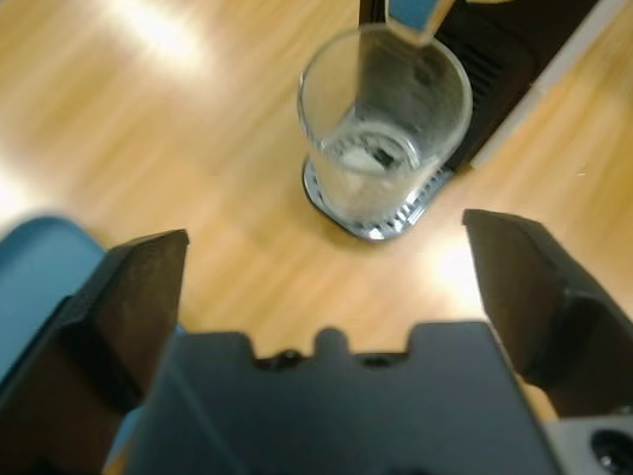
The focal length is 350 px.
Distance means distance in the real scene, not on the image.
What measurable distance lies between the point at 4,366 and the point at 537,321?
311mm

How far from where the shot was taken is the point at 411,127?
21.6cm

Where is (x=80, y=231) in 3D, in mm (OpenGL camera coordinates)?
(-165, 4, -252)

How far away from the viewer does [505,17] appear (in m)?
0.130

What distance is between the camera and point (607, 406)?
0.065 metres

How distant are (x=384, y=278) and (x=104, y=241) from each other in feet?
0.652

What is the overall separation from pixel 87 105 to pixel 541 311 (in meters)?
0.328

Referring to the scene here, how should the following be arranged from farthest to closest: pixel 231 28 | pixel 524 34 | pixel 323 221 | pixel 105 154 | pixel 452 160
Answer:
pixel 231 28 > pixel 105 154 > pixel 323 221 > pixel 452 160 > pixel 524 34

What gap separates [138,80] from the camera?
0.939 feet

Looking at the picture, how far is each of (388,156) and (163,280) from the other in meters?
0.169

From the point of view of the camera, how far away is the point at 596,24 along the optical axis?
11.4 centimetres

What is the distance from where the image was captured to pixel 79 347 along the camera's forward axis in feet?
0.235

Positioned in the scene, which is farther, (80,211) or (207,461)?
(80,211)

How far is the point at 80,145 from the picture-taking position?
0.902 feet

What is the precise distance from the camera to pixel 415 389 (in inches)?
1.86

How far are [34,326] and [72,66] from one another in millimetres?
203

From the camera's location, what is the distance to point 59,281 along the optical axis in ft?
0.813

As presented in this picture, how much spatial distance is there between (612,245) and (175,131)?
1.055 feet

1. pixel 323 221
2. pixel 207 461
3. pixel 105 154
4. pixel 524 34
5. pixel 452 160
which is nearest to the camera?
pixel 207 461

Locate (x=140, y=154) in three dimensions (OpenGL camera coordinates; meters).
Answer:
(-0.131, 0.061, -0.271)

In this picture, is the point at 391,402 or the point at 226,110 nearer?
the point at 391,402

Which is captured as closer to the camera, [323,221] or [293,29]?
[323,221]

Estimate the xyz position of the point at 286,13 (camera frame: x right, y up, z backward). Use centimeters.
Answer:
(-2.4, 17.9, -29.5)
